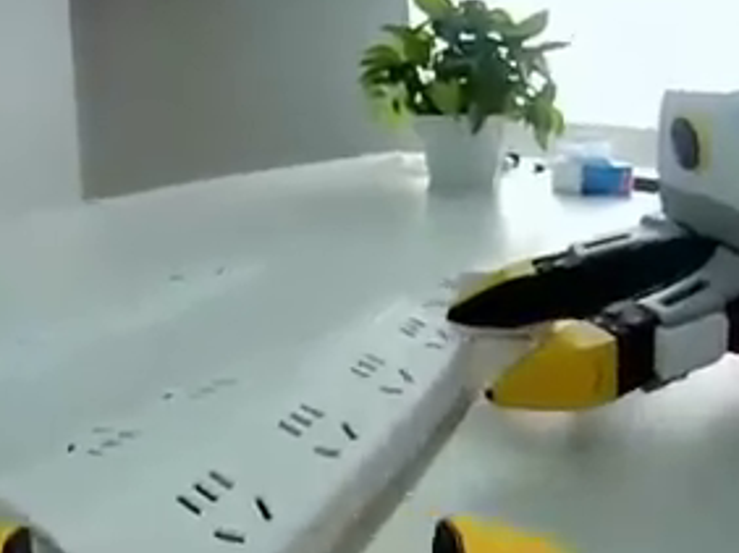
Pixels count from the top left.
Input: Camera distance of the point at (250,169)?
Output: Roughly 281.9 centimetres from the viewpoint.
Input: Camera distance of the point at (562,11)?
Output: Roughly 203.8 centimetres from the viewpoint.
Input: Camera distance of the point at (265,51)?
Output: Roughly 259.5 centimetres from the viewpoint.
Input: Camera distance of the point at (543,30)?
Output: Roughly 85.5 centimetres from the viewpoint.
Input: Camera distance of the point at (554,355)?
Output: Roughly 19.5 centimetres from the viewpoint.
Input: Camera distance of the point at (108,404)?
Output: Roughly 22.7 centimetres from the viewpoint.
